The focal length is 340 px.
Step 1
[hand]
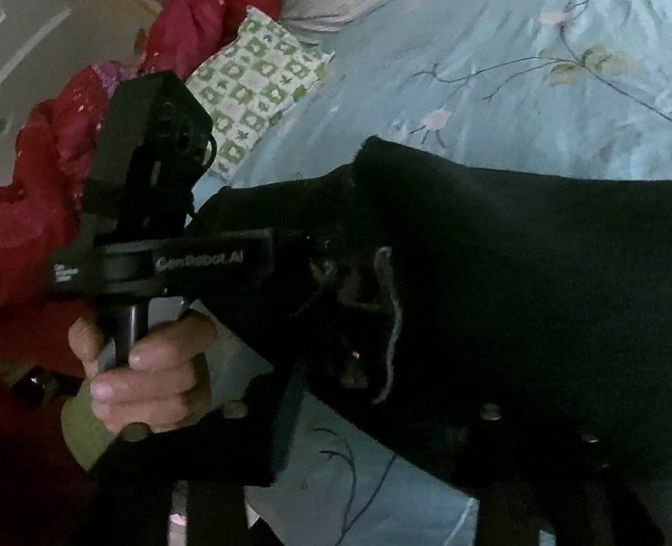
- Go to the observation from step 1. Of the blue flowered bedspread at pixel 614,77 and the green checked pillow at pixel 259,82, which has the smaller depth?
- The blue flowered bedspread
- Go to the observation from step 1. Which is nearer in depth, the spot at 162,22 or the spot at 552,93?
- The spot at 552,93
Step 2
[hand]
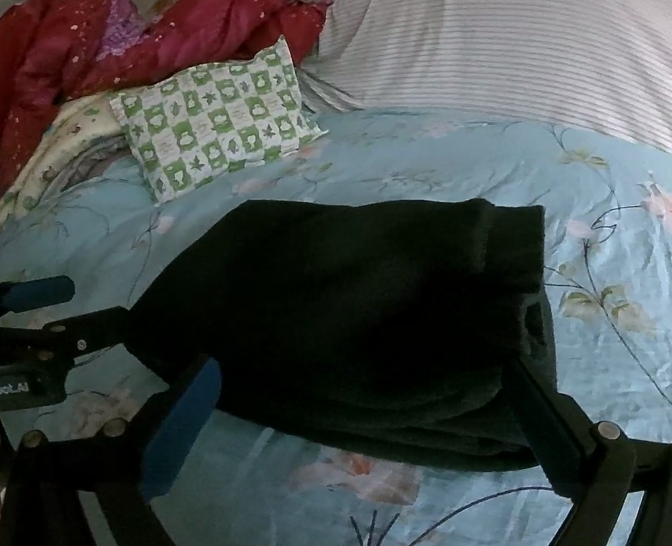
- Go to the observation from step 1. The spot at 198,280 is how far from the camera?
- Around 11.5 cm
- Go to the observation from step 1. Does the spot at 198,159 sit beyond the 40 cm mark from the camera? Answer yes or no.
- No
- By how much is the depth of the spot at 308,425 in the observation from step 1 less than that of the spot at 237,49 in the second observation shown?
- 36.9 cm
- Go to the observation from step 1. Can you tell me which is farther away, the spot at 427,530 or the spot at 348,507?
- The spot at 348,507
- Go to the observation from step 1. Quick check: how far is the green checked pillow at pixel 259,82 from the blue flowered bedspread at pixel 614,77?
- Around 59.7 cm
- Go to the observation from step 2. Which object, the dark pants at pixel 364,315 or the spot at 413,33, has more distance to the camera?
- The spot at 413,33
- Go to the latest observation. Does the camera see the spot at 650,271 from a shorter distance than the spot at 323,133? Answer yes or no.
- Yes
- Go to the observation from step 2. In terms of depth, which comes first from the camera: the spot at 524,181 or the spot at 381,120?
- The spot at 524,181
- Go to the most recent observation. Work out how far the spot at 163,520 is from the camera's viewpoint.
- Around 12.3 cm
